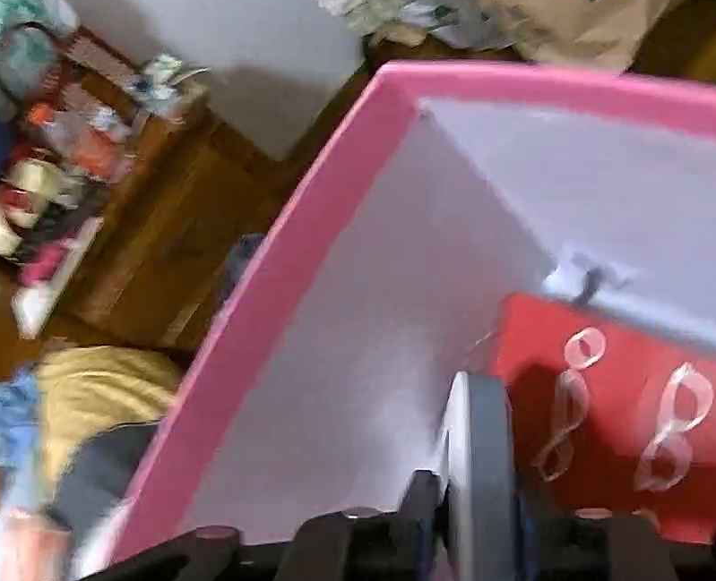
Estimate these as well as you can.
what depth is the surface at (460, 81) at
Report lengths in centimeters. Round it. 13 cm
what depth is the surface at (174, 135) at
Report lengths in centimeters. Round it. 97 cm
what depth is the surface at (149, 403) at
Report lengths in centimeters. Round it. 97 cm
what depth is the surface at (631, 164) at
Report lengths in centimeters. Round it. 12 cm
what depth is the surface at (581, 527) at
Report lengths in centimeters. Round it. 9 cm
